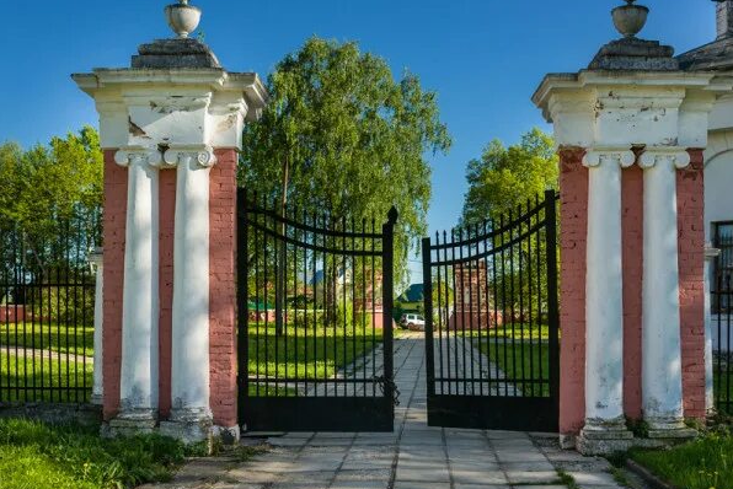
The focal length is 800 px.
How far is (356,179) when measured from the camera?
28302mm

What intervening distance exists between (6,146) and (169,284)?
57.3 m

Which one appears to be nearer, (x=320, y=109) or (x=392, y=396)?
(x=392, y=396)

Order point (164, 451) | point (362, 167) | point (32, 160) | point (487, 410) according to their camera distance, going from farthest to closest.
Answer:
point (32, 160) → point (362, 167) → point (487, 410) → point (164, 451)

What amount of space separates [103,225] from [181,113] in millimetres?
1360

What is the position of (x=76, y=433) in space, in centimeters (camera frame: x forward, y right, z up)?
(764, -278, -181)

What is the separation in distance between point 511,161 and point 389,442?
40053mm

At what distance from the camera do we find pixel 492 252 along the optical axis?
8.22 metres

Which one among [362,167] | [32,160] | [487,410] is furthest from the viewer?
[32,160]

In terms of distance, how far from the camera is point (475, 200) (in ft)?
160

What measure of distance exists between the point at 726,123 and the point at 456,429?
9.91 m

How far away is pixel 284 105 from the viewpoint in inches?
1130

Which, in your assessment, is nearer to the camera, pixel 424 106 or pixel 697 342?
pixel 697 342

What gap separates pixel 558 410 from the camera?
8.06 metres

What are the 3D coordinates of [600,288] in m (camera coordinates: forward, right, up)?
(7.50, 2.23, -0.42)

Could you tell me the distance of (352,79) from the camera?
29101 millimetres

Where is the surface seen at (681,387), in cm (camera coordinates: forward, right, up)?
(762, 309, -140)

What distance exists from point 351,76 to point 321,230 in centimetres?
2191

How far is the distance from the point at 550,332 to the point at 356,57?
2291 cm

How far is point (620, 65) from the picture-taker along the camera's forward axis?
25.6 feet

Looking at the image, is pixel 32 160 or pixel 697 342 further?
pixel 32 160

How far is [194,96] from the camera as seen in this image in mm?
7790

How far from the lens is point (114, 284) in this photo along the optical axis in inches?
313
